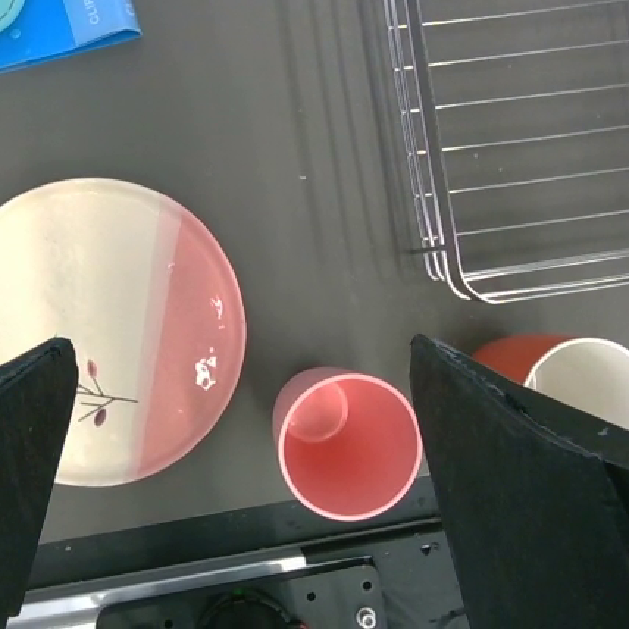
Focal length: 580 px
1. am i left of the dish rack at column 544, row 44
Yes.
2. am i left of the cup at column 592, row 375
Yes.
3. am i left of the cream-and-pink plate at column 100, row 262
No.
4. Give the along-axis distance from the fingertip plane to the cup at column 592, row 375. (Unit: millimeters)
100 mm along the approach axis.
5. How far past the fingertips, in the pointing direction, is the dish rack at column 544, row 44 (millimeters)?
328 mm in the pointing direction.
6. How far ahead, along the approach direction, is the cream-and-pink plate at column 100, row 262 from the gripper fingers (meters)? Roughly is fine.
0.18 m ahead.
